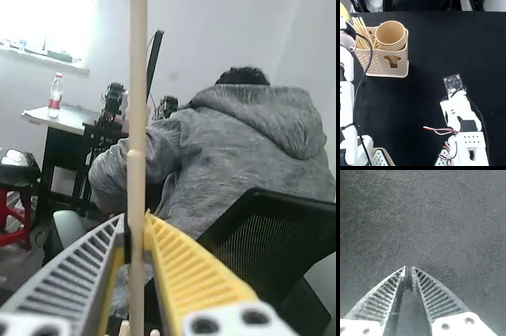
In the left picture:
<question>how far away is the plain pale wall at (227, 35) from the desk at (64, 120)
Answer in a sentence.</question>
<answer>Measured in 3D, the distance from the desk at (64, 120) to the plain pale wall at (227, 35) is 109 centimeters.</answer>
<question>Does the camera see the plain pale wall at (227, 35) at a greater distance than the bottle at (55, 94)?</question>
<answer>Yes.</answer>
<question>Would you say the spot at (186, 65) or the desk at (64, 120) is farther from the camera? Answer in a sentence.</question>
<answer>In this photo, of the spot at (186, 65) and the desk at (64, 120), the more distant one is the spot at (186, 65).</answer>
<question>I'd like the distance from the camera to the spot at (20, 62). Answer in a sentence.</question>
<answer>The range from the camera to the spot at (20, 62) is 196 centimeters.</answer>
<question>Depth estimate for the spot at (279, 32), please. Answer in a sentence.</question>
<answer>The spot at (279, 32) appears at a camera distance of 189 centimeters.</answer>
